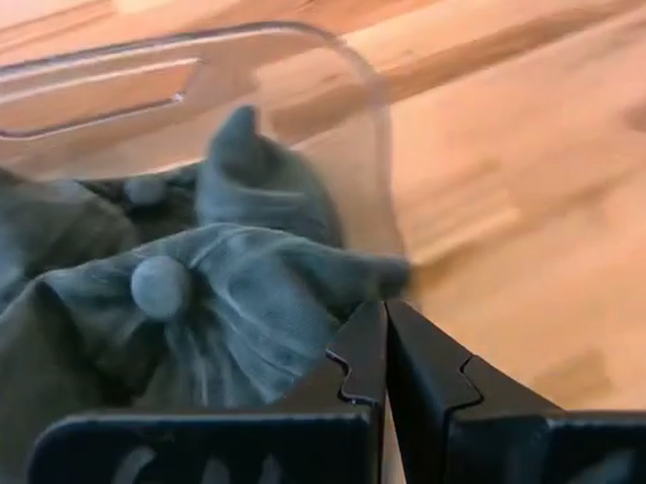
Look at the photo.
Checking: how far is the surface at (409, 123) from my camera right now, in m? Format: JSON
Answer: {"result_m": 0.252}
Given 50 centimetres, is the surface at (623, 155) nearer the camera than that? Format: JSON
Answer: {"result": true}
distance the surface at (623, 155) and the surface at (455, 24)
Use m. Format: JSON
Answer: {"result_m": 0.142}
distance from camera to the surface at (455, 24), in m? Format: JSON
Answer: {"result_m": 0.257}
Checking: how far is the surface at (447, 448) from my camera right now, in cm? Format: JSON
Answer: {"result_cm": 5.9}
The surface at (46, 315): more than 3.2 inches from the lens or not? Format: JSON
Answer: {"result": true}
